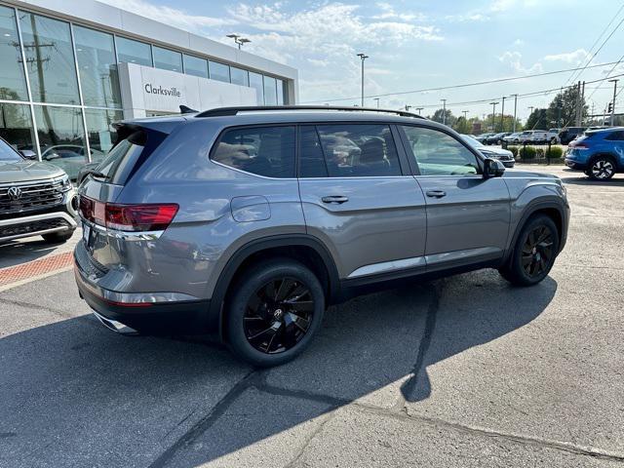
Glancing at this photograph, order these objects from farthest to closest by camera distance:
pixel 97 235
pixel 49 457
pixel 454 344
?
pixel 454 344, pixel 97 235, pixel 49 457

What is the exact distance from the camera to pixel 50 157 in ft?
40.0

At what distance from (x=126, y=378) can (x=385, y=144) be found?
2.65m

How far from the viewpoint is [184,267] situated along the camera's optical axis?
2.68 meters

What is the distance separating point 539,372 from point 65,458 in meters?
2.98

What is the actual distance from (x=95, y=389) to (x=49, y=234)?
476cm

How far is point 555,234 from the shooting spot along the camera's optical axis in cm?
470

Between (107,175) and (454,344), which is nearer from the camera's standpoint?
(107,175)

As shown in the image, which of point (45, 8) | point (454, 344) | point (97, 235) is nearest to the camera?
point (97, 235)

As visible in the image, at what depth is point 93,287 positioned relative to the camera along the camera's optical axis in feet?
9.33

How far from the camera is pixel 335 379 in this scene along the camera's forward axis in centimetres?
299

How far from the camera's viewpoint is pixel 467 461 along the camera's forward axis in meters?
2.22

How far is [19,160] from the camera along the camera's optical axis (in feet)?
21.6

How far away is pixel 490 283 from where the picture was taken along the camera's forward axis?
191 inches

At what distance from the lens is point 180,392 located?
2.86m

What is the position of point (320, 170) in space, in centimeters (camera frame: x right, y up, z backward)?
(6, 47, -320)

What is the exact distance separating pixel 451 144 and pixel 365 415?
8.57ft

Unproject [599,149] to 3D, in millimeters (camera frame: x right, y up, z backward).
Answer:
(9443, 2774, -14273)

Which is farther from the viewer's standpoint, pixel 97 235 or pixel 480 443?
pixel 97 235

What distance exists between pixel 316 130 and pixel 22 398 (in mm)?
2685

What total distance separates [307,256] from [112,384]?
5.25 feet

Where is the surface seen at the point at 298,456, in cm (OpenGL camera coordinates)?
(-7, -117, -228)

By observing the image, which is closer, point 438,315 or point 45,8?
point 438,315
